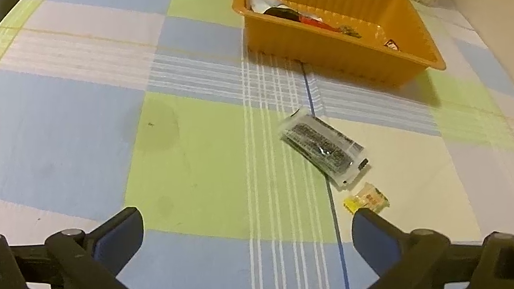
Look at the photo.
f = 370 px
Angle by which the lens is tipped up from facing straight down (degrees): 42°
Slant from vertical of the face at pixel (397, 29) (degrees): 11°
